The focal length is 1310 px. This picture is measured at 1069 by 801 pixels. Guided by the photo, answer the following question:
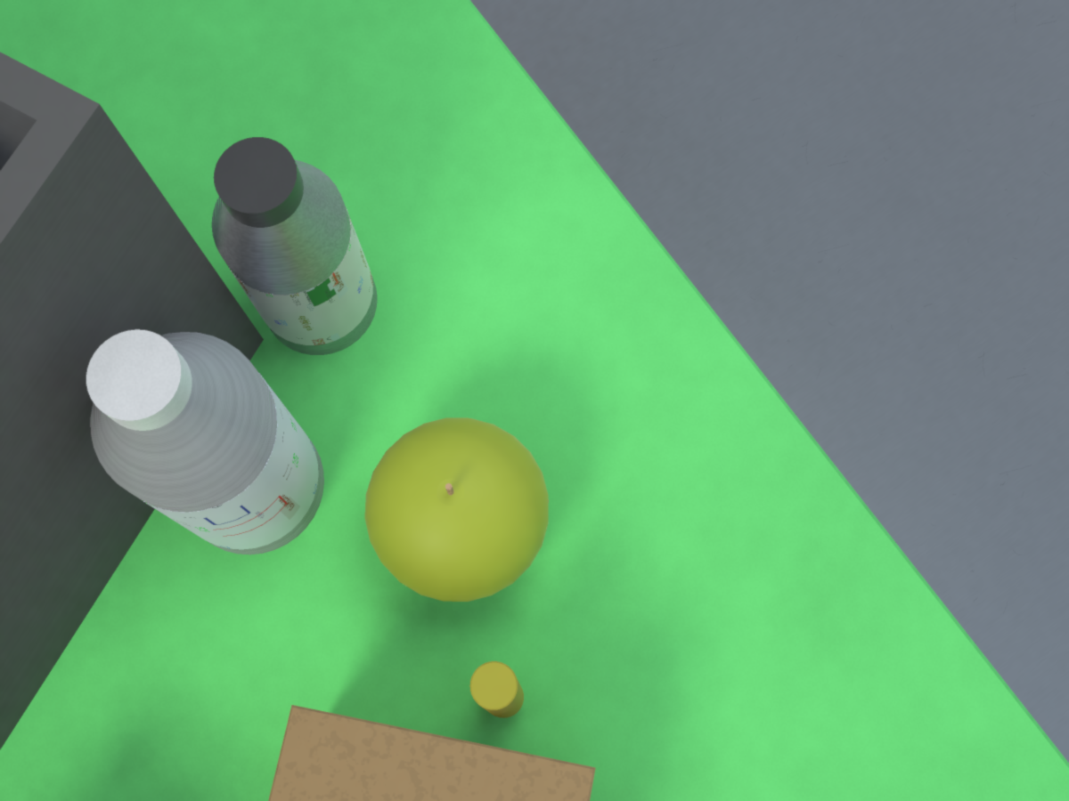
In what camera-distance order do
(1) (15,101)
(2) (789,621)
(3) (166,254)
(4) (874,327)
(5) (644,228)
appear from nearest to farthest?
(1) (15,101) < (3) (166,254) < (2) (789,621) < (5) (644,228) < (4) (874,327)

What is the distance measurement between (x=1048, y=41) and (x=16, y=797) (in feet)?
4.589

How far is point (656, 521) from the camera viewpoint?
568 mm

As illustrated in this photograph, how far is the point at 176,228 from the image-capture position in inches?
18.23

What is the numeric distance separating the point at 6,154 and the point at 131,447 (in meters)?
0.111

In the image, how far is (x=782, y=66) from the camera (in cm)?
151.8

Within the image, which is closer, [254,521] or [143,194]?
[143,194]

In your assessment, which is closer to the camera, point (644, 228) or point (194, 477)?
point (194, 477)

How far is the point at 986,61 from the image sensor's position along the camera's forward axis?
1.515 meters

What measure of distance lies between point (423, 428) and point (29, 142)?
0.648 feet

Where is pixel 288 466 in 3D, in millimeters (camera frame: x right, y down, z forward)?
(-95, 26, 504)

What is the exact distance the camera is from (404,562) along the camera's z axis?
1.671 ft

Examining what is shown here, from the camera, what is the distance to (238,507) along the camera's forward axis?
0.484m

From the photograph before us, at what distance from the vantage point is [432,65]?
62.9cm

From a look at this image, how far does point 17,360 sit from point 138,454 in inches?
2.02

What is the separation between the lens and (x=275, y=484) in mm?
497

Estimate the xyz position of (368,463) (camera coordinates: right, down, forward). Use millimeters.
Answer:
(-73, 28, 577)
